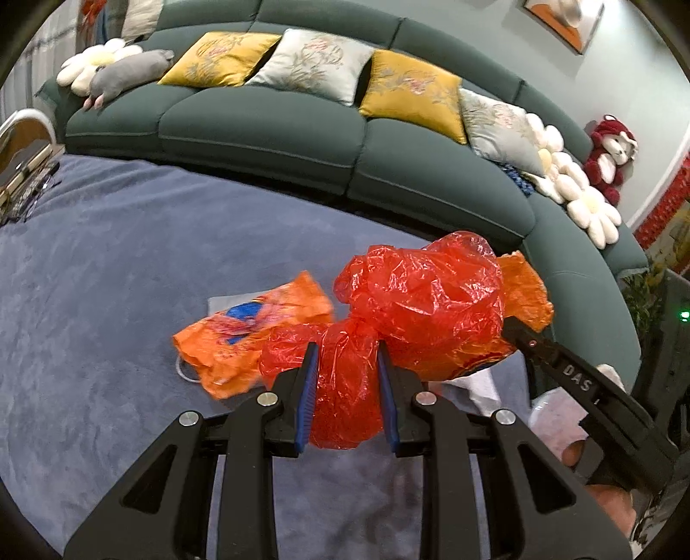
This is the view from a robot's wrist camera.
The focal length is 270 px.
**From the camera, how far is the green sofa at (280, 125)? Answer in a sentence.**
From the viewpoint of this photo, the green sofa at (280, 125) is 0.690 meters away.

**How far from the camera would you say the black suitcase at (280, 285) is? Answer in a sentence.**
I can't spot any black suitcase.

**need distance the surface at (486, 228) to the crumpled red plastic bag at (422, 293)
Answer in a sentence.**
The 3D distance between the surface at (486, 228) and the crumpled red plastic bag at (422, 293) comes to 0.874 meters.

